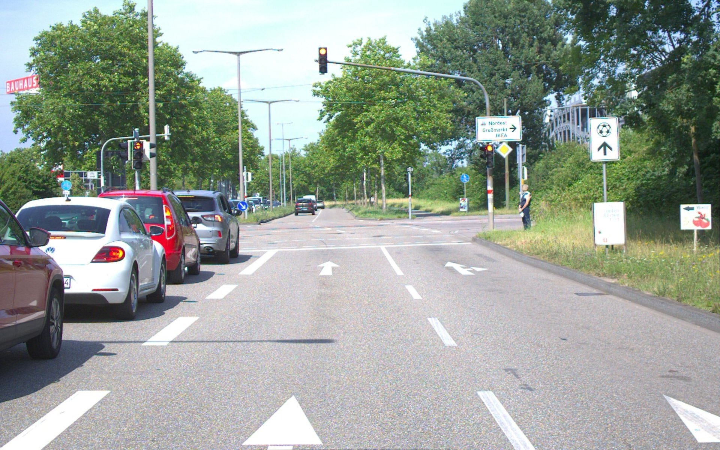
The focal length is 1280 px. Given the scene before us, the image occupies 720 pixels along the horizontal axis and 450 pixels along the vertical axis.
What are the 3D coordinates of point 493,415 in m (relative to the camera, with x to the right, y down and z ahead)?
(0.94, 1.35, 8.91)

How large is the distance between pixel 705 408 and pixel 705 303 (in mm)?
7100

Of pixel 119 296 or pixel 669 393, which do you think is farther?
pixel 119 296

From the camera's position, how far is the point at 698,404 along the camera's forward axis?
9.42 metres

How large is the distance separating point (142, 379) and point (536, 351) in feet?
13.2

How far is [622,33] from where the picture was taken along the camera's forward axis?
29.6m

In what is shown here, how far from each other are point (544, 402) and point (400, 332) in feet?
16.3

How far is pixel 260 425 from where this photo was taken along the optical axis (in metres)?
8.54

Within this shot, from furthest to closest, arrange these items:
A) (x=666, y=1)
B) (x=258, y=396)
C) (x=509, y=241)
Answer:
(x=509, y=241) > (x=666, y=1) > (x=258, y=396)

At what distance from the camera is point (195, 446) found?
25.7ft

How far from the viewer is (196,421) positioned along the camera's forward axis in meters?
8.60

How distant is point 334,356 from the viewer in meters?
12.3

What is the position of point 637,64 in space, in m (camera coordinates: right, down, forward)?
(7.10, -3.92, 32.59)

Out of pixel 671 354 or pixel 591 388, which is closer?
pixel 591 388

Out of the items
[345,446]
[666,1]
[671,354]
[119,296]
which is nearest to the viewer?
[345,446]

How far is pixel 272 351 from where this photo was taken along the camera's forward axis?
1254 cm

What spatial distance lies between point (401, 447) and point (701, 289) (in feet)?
33.8

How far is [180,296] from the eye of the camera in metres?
19.0

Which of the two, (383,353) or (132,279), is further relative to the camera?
(132,279)

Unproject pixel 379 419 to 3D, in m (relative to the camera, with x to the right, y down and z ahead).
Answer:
(0.15, 1.35, 8.76)

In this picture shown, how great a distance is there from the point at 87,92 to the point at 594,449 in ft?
246

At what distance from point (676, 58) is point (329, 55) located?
496 inches

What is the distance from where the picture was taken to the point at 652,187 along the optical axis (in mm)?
37294
